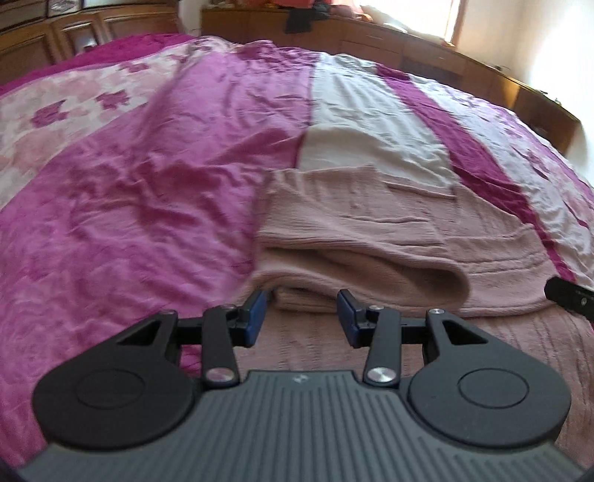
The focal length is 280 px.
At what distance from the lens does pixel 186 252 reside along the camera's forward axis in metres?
0.241

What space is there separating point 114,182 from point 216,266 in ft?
0.665

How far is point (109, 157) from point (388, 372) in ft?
1.462

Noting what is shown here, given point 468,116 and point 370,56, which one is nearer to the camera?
point 468,116

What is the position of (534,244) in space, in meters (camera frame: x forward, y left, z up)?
(0.325, -0.376, -0.025)

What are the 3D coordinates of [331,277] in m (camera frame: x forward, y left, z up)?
(0.219, -0.025, -0.039)

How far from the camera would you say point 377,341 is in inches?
2.98

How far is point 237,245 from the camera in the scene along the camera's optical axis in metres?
0.266

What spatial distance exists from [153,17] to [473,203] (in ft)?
5.353

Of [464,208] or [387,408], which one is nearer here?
[387,408]

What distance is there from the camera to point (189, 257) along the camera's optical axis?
237mm

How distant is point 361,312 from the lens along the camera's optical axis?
4.04 inches

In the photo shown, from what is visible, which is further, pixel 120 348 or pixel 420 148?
pixel 420 148

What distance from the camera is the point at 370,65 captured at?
1.082m

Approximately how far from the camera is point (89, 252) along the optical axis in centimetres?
21.6

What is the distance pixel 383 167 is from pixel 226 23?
219.9cm

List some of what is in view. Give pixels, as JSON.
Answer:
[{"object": "dusty-pink ribbed garment", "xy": [364, 237]}]

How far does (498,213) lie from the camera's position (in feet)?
1.240
